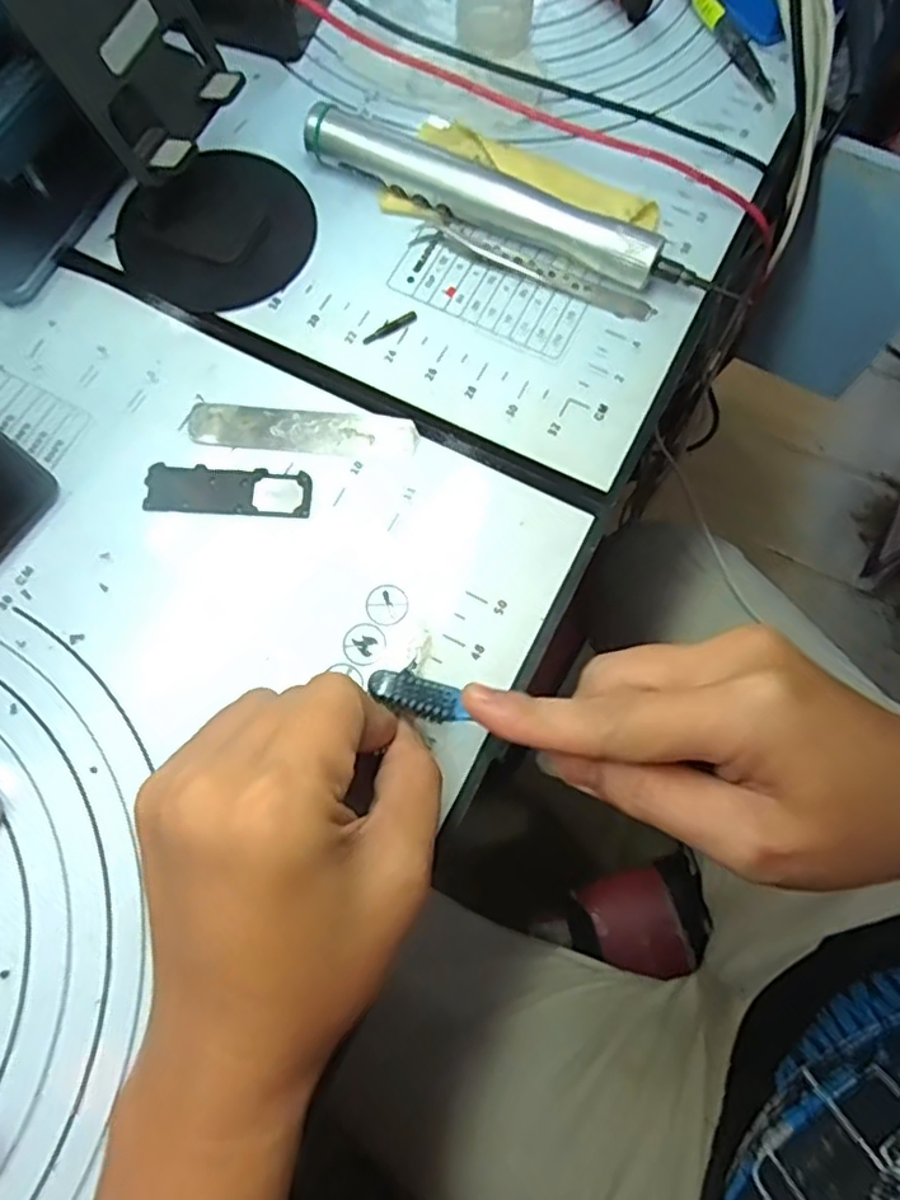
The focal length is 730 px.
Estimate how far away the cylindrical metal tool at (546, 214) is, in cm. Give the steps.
Edge pixels: (306, 119), (743, 297)
Physical size across the line of sight ≈ 21.4 cm
Apparent size = √((743 − 306)² + (297 − 119)²) = 472 px
Distance from the camera = focal length × physical size ÷ apparent size = 730 × 21.4 ÷ 472 = 33.1 cm
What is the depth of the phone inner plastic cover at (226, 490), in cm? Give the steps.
Edge pixels: (145, 486), (312, 496)
Physical size across the line of sight ≈ 6.9 cm
Apparent size = √((312 − 145)² + (496 − 486)²) = 167 px
Distance from the camera = focal length × physical size ÷ apparent size = 730 × 6.9 ÷ 167 = 30.2 cm
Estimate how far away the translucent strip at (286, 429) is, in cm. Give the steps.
Edge pixels: (184, 426), (418, 439)
Physical size across the line of sight ≈ 9.9 cm
Apparent size = √((418 − 184)² + (439 − 426)²) = 234 px
Distance from the camera = focal length × physical size ÷ apparent size = 730 × 9.9 ÷ 234 = 30.9 cm
